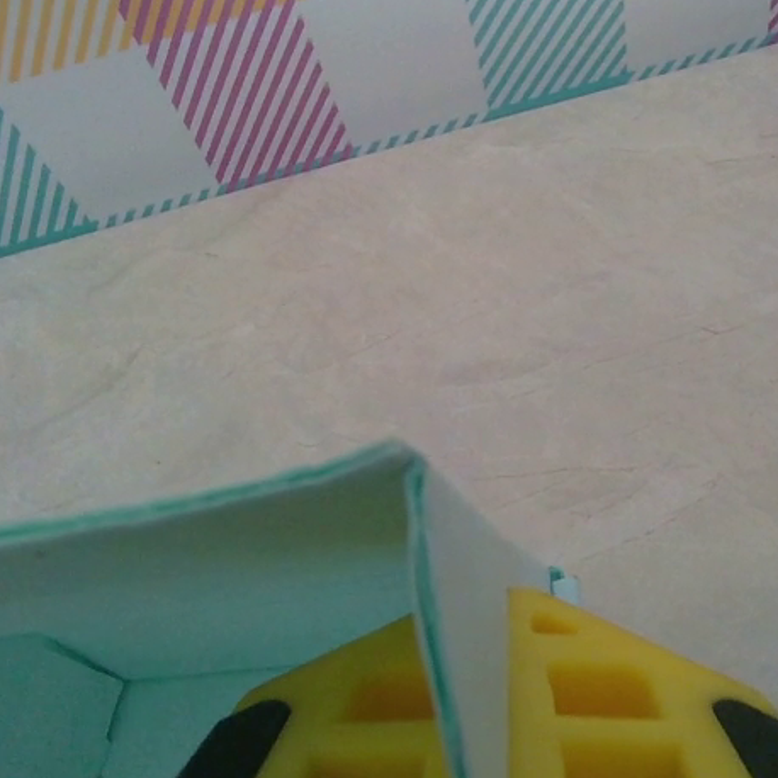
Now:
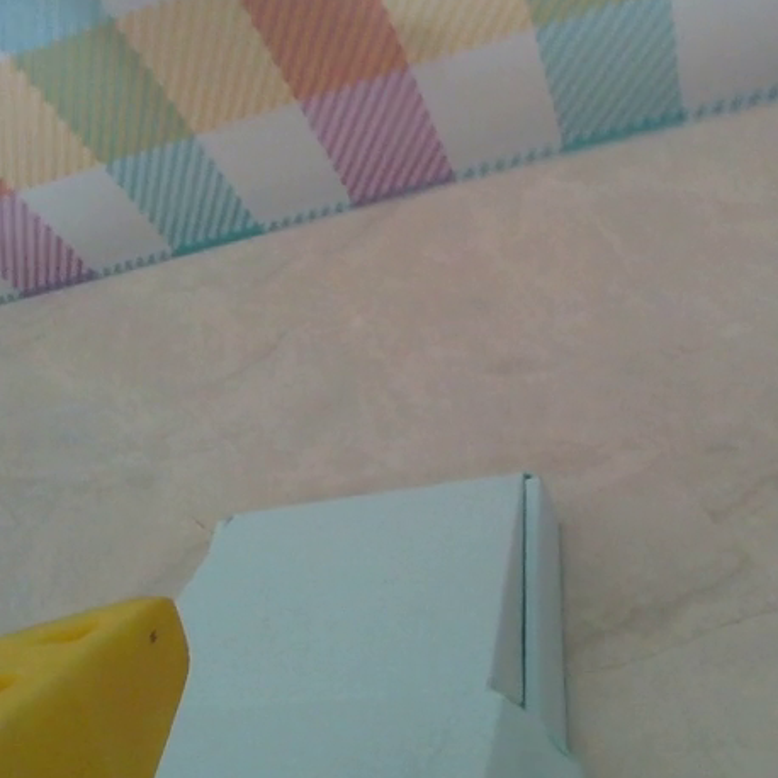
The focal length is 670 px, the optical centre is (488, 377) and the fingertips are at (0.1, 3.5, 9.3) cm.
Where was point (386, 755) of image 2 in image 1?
out of view
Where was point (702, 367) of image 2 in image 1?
[742, 353]
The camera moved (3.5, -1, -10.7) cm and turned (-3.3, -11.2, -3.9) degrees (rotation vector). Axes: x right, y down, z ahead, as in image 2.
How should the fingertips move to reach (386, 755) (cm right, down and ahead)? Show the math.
Match in image 1: out of view, so can't triangulate
Depth by eye ≈ 17.8 cm
Right of the camera = (x - centre x) · depth / focal length = (386 - 488) · 17.8 / 670 = -2.7 cm
Down from the camera = (y - centre y) · depth / focal length = (755 - 377) · 17.8 / 670 = 10.0 cm
From the fingertips = (right, down, depth) - fingertips = (-2.7, 10.0, 17.8) - (0.1, 3.5, 9.3) = (-2.8, 6.5, 8.5) cm
Between the fingers? no
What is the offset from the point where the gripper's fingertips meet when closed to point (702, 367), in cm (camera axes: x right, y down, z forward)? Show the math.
Match in image 1: (742, 353)
Lens distortion: small
Corrected for the turn = (742, 353) rotated by (3.3, 11.2, 3.9) degrees = (910, 334)
Disparity in x = 910 - 702 = 208 px
Pixels from centre = 910 - 488 = 422 px
Depth = (focal length · move right - pixels from centre · move ahead) / disparity = (670 · 3.5 - 422 · (-10.7)) / 208 = (2345 - (-4515.4)) / 208 = 6860.4 / 208 = 33.0 cm
Right of the camera = (x - centre x) · depth / focal length = (702 - 488) · 33.0 / 670 = 10.5 cm
Down from the camera = (y - centre y) · depth / focal length = (367 - 377) · 33.0 / 670 = -0.5 cm
From the fingertips = (right, down, depth) - fingertips = (10.5, -0.5, 33.0) - (0.1, 3.5, 9.3) = (10.4, -4.0, 23.7) cm
Between the fingers? no
